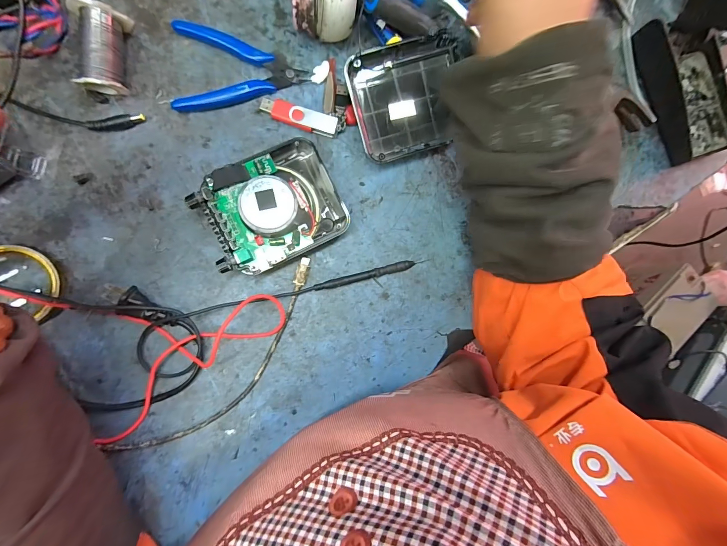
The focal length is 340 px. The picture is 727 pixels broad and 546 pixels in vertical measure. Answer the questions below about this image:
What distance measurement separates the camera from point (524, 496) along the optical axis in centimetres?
18.2

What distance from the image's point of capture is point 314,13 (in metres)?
0.289

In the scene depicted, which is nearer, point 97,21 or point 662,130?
point 97,21

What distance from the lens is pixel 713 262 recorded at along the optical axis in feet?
4.435

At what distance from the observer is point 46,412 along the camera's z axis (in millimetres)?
198

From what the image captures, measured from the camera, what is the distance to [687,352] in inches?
42.94

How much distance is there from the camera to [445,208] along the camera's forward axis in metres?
0.348

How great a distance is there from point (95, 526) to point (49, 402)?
0.317 feet

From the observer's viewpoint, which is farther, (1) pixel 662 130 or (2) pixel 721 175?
(2) pixel 721 175

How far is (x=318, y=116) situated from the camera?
12.66 inches

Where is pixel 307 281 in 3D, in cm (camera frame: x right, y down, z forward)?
(-5.3, 0.8, 32.4)

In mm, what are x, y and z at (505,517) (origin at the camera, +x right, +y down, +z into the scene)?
(72, 123, 170)

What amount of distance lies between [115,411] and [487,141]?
37.6cm

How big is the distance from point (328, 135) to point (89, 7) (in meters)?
0.211

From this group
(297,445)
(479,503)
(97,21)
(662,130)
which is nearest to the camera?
(479,503)

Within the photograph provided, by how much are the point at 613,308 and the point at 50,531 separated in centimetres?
41.9

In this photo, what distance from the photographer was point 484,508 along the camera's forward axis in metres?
0.175

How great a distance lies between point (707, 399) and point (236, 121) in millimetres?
1448

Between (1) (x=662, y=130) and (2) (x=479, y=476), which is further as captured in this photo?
(1) (x=662, y=130)

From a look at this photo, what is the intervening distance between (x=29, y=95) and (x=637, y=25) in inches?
25.10

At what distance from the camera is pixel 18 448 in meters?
0.181

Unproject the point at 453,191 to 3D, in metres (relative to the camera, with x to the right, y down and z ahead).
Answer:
(0.094, -0.085, 0.351)

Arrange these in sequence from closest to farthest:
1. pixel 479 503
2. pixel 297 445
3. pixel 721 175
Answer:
pixel 479 503 < pixel 297 445 < pixel 721 175
